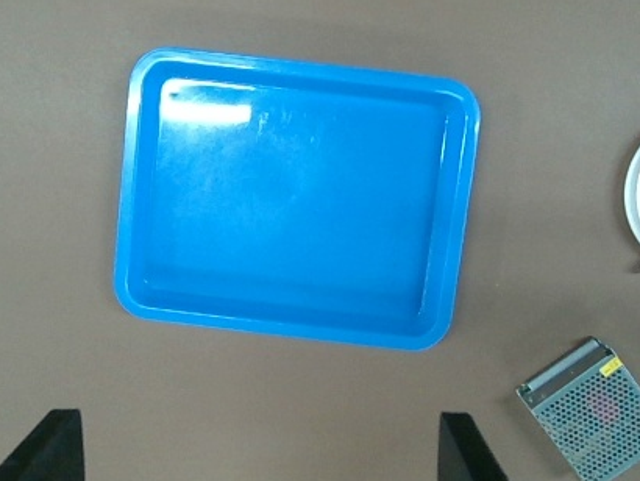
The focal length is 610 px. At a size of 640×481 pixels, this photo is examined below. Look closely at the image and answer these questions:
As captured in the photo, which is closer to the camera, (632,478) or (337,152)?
(337,152)

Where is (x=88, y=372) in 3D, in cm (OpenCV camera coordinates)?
(-24.3, 13.8, 63.0)

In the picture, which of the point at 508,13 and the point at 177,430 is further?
the point at 177,430

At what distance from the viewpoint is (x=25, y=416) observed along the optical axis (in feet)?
2.086

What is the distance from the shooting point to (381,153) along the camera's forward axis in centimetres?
60.3

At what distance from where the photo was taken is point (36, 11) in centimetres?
57.5

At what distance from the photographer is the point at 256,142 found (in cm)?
59.8

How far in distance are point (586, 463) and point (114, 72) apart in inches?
24.05

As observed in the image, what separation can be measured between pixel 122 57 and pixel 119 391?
13.53 inches

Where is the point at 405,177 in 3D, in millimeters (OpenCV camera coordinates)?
(84, -64, 607)

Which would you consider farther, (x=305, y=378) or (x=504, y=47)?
(x=305, y=378)

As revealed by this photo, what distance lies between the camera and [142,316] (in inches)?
23.52

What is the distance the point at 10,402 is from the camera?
63.3 cm

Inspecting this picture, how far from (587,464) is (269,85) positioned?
0.494 metres

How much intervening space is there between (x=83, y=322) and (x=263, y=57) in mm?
328

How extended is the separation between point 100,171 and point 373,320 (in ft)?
1.033

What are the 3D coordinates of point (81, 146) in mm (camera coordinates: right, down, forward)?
(-239, -95, 595)

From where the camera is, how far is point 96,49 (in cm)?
58.1

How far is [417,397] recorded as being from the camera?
64.2 centimetres

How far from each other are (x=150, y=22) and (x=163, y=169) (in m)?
0.144

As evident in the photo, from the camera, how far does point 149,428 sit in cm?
64.1
